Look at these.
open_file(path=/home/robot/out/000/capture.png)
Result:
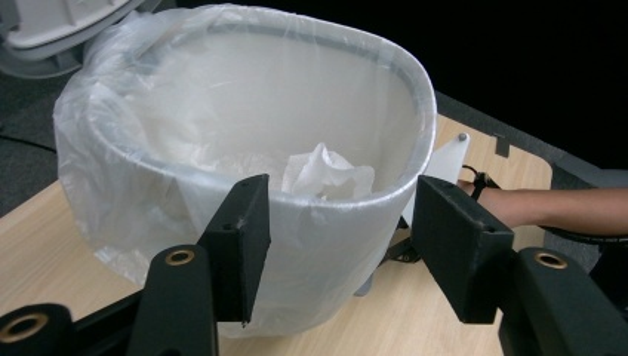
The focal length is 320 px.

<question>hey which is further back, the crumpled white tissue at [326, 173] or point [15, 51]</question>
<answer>the crumpled white tissue at [326, 173]</answer>
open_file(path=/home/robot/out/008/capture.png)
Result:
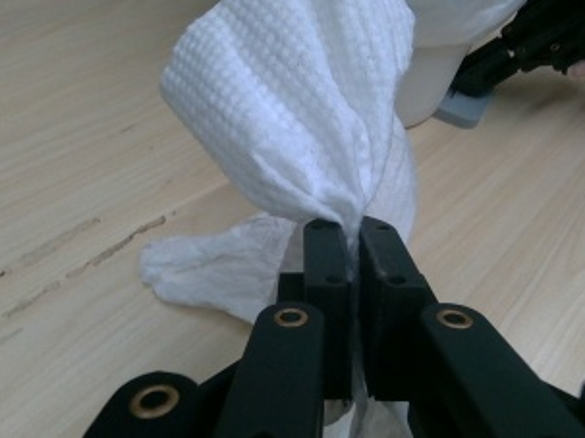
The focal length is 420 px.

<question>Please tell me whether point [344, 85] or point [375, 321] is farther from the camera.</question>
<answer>point [344, 85]</answer>
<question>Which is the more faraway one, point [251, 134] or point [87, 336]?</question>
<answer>point [87, 336]</answer>
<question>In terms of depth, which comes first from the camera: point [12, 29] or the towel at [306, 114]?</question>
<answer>the towel at [306, 114]</answer>
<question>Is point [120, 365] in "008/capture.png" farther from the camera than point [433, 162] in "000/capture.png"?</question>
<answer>no</answer>
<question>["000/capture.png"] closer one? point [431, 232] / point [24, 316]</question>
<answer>point [24, 316]</answer>
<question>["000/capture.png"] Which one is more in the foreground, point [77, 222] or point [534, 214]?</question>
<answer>point [77, 222]</answer>
